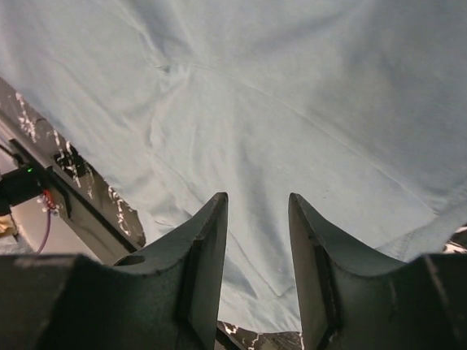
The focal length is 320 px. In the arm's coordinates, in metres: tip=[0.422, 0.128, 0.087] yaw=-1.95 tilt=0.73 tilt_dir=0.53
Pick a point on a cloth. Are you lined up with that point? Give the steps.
Cloth: at (349, 85)
Spot straight below the gripper: (327, 145)
Error right in the picture ≈ 0.011 m
Error up in the picture ≈ 0.040 m
Picture right, in the arm's axes = (cos(yaw), sin(yaw)) = (cos(-1.95), sin(-1.95)) = (-0.370, -0.929)
Picture up, in the arm's axes = (-sin(yaw), cos(yaw)) = (0.929, -0.370)
Move = error right * picture right + error up * picture up = 0.011 * (-0.370, -0.929) + 0.040 * (0.929, -0.370) = (0.033, -0.025) m
New position = tip + move = (0.422, 0.128) + (0.033, -0.025) = (0.455, 0.103) m
Distance to move = sqrt(0.033^2 + (-0.025)^2) = 0.041 m
Lined up (within 0.02 m)? 0.041 >= 0.02, so no
